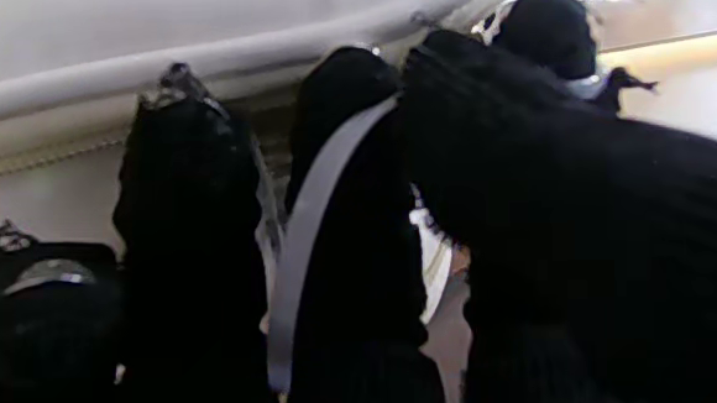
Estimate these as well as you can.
> I'd like to know the distance between the spot at (x=330, y=118) and the spot at (x=506, y=223). (in millimetres)
40
> Estimate the camera's range to the spot at (x=530, y=98). (in millimetres)
73
> Please determine whether the spot at (x=157, y=121) is closer to the camera than the spot at (x=615, y=210).
No.
